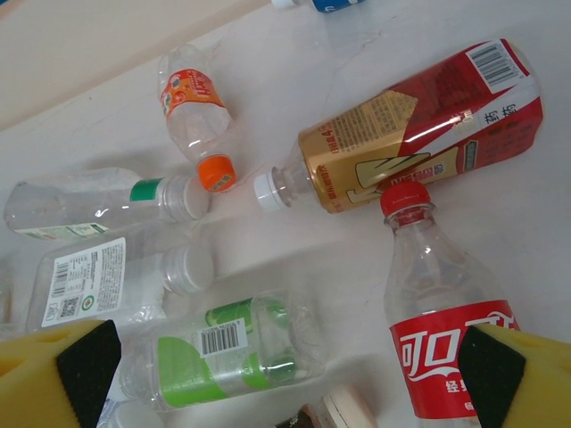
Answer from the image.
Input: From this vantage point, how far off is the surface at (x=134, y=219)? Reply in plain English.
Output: The z-distance from the camera to the surface at (x=134, y=219) is 302 mm.
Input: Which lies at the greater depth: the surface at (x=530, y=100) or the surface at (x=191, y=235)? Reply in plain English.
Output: Ranking the surface at (x=530, y=100) and the surface at (x=191, y=235) by depth, the farther comes out as the surface at (x=191, y=235).
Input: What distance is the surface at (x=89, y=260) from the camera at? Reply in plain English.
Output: From where the picture was taken, the surface at (x=89, y=260) is about 295 mm away.
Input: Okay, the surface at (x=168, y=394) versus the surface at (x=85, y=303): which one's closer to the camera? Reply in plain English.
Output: Checking the surface at (x=168, y=394) against the surface at (x=85, y=303), the one with less depth is the surface at (x=168, y=394).
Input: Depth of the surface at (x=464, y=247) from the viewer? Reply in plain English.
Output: Relative to the camera, the surface at (x=464, y=247) sits at a depth of 230 mm.
